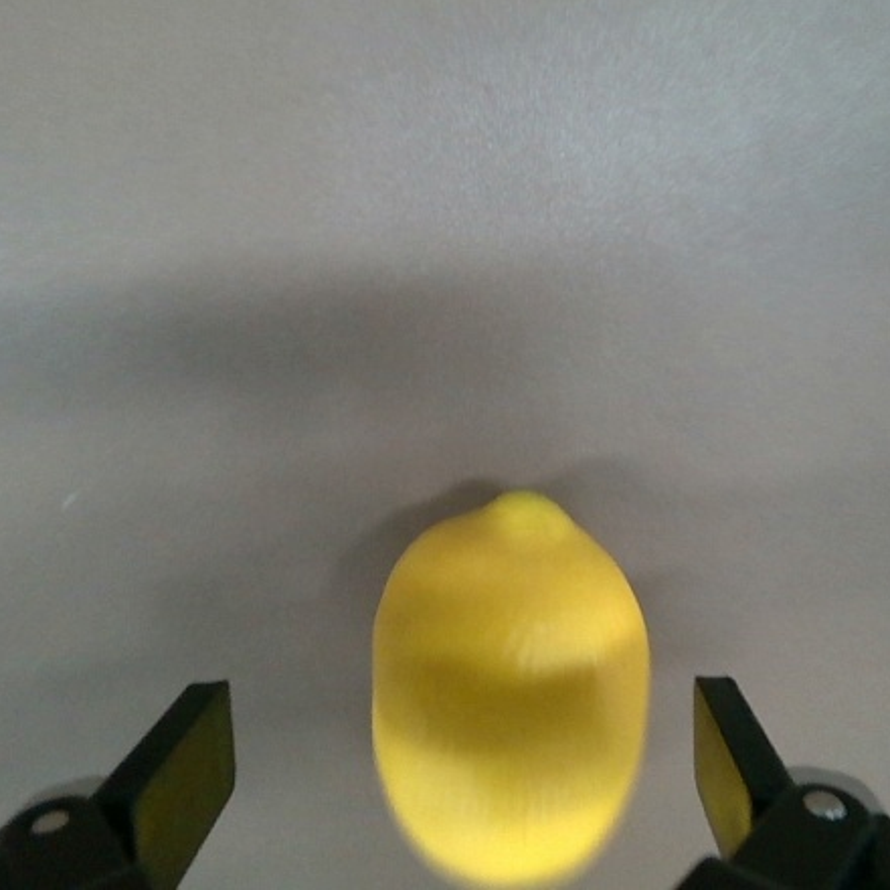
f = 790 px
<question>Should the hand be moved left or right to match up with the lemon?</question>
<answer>I'd say right.</answer>
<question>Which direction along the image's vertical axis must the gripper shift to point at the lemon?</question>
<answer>Head up to aim at the lemon.</answer>
